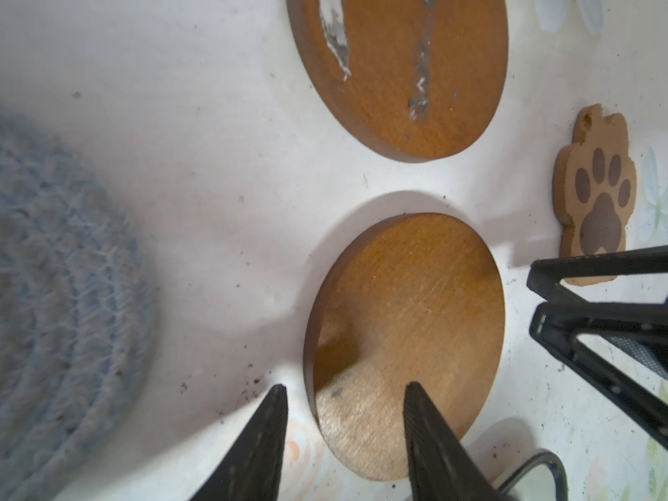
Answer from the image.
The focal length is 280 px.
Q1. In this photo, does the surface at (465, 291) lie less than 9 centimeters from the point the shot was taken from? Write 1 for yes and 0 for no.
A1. 0

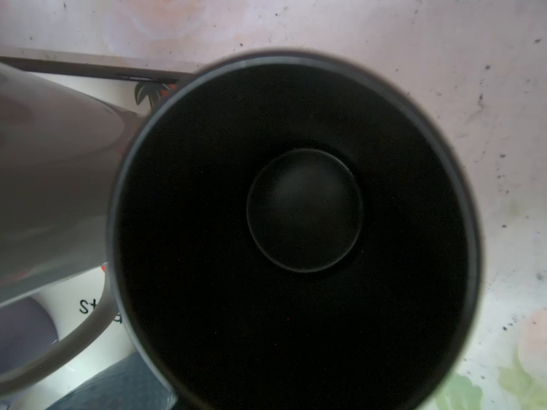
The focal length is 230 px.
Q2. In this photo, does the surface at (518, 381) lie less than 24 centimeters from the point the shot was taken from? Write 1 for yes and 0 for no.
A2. 1

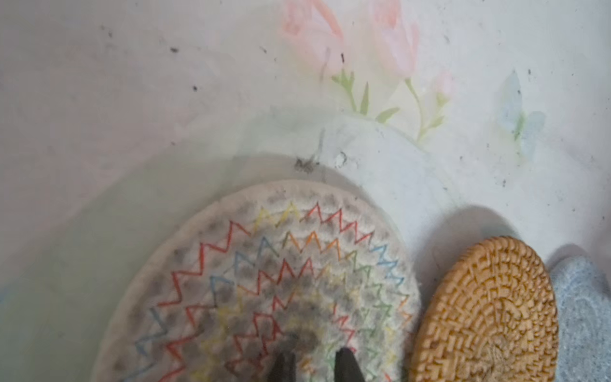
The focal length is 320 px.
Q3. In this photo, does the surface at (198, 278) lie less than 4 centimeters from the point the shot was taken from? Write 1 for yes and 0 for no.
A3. 0

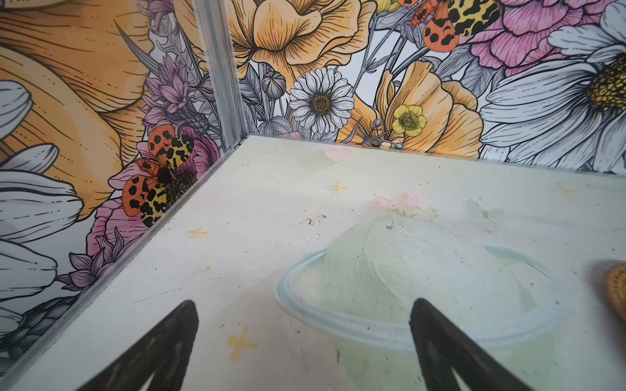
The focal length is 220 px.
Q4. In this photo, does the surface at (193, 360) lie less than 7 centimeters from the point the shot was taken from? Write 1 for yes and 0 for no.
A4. 0

